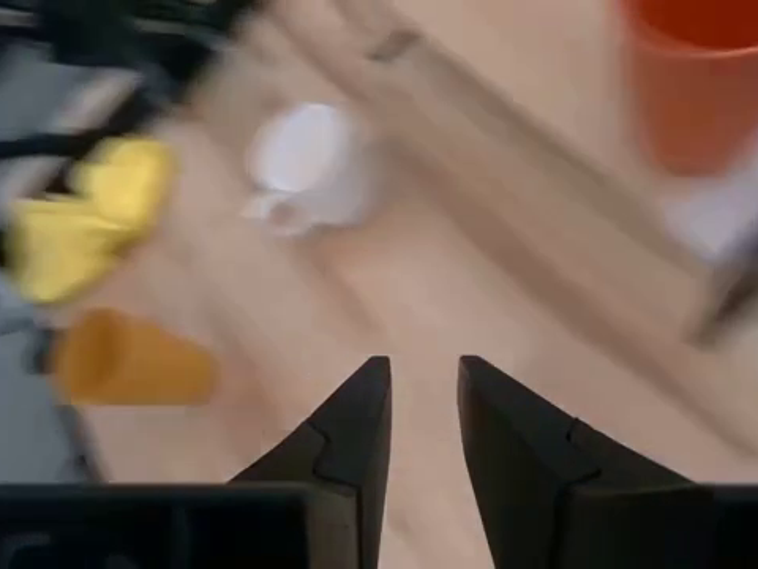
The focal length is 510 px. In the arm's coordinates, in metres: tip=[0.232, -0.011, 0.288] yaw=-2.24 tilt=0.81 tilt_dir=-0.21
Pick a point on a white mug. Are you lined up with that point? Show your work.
White mug: at (311, 168)
Going straight down, the gripper lands at: (572, 444)
Error right in the picture ≈ -0.177 m
Error up in the picture ≈ 0.224 m
Picture right, in the arm's axes = (cos(yaw), sin(yaw)) = (cos(-2.24), sin(-2.24)) = (-0.620, -0.784)
Picture up, in the arm's axes = (-sin(yaw), cos(yaw)) = (0.784, -0.620)
Move = error right × picture right + error up × picture up = -0.177 × (-0.620, -0.784) + 0.224 × (0.784, -0.620) = (0.285, 0.000) m
Goal = tip + move = (0.232, -0.011) + (0.285, 0.000) = (0.517, -0.011) m
Distance to move = √(0.285² + 0.000²) = 0.285 m
Lined up (within 0.02 m)? 0.285 ≥ 0.02, so no
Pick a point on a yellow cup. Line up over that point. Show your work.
Yellow cup: at (125, 364)
Going straight down, the gripper lands at: (572, 444)
Error right in the picture ≈ -0.327 m
Error up in the picture ≈ 0.061 m
Picture right, in the arm's axes = (cos(yaw), sin(yaw)) = (cos(-2.24), sin(-2.24)) = (-0.620, -0.784)
Picture up, in the arm's axes = (-sin(yaw), cos(yaw)) = (0.784, -0.620)
Move = error right × picture right + error up × picture up = -0.327 × (-0.620, -0.784) + 0.061 × (0.784, -0.620) = (0.251, 0.219) m
Goal = tip + move = (0.232, -0.011) + (0.251, 0.219) = (0.483, 0.208) m
Distance to move = √(0.251² + 0.219²) = 0.333 m
Already lined up (within 0.02 m)? 0.333 ≥ 0.02, so no
